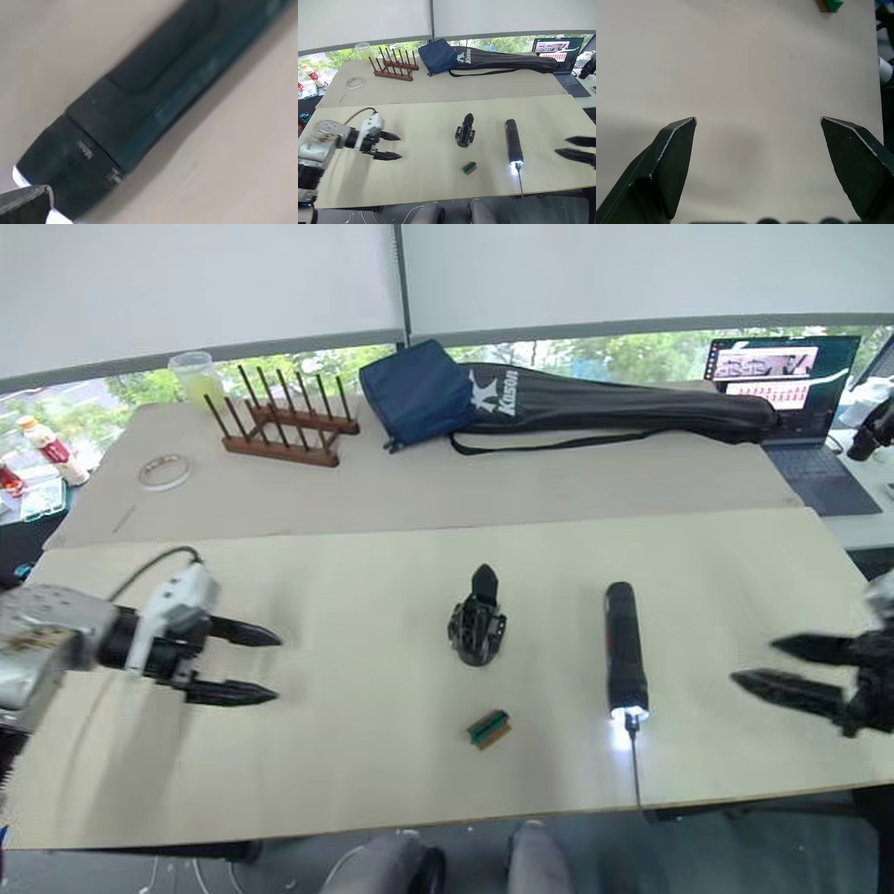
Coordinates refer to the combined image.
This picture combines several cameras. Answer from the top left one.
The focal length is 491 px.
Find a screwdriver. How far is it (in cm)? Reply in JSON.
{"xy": [169, 74], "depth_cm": 20.4}
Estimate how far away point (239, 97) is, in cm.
21.6
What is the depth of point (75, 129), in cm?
19.8
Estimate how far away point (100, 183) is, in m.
0.196
